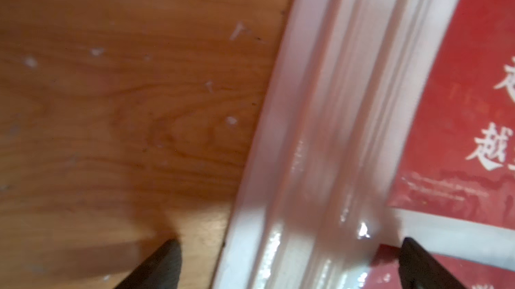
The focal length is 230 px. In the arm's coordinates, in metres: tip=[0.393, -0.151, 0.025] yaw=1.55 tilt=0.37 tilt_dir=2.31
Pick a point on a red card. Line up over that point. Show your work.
Red card: at (508, 161)
Going straight down, the gripper lands at: (283, 245)
Error right in the image ≈ 0.106 m
Error up in the image ≈ 0.029 m
Image right, in the arm's axes = (cos(yaw), sin(yaw)) = (cos(1.55), sin(1.55)) = (0.021, 1.000)
Image up, in the arm's axes = (-sin(yaw), cos(yaw)) = (-1.000, 0.021)
Move = error right * image right + error up * image up = 0.106 * (0.021, 1.000) + 0.029 * (-1.000, 0.021) = (-0.027, 0.107) m
New position = tip + move = (0.393, -0.151) + (-0.027, 0.107) = (0.366, -0.044) m
Length of the move = sqrt((-0.027)^2 + 0.107^2) = 0.110 m
Lined up before moving (within 0.02 m)? 0.110 >= 0.02, so no
